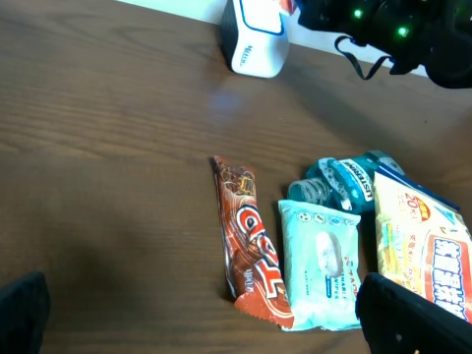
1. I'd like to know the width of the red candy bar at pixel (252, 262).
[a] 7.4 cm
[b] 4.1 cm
b
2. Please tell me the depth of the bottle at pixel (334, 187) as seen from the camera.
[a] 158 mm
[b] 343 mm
b
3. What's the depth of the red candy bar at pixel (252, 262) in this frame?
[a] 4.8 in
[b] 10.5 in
b
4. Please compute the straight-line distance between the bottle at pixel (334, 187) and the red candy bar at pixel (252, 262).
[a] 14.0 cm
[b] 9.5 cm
a
